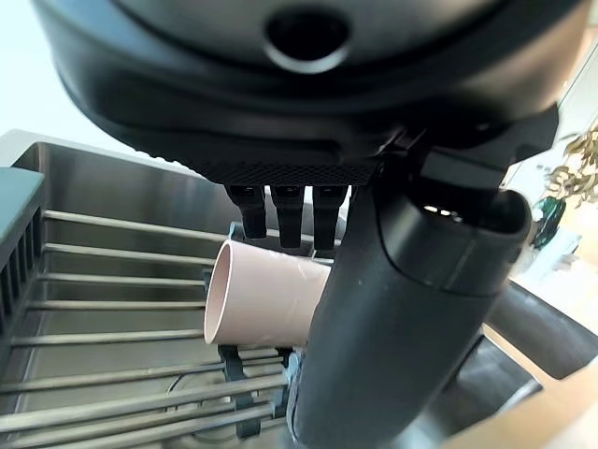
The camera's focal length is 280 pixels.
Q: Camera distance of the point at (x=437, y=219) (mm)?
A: Roughly 64 mm
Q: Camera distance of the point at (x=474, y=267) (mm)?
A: Roughly 66 mm
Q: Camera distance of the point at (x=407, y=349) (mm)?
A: Roughly 80 mm
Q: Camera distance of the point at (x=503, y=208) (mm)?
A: Roughly 69 mm
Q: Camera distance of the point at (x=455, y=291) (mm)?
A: Roughly 69 mm
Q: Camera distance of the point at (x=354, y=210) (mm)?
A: Roughly 83 mm
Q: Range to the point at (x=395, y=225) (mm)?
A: Roughly 69 mm
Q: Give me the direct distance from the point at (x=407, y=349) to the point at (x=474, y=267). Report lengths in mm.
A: Roughly 30 mm
